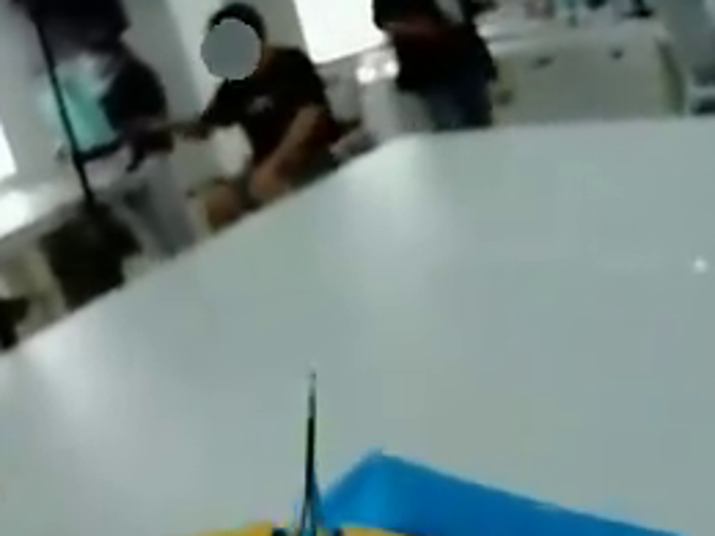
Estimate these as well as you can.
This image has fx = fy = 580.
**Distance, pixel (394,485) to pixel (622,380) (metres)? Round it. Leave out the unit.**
0.18

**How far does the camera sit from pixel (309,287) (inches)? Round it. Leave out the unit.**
26

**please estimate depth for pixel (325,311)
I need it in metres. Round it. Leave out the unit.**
0.58

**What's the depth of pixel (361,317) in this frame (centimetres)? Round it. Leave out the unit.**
55

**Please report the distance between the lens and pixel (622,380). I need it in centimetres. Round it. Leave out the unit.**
36

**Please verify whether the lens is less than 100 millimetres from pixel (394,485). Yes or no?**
no

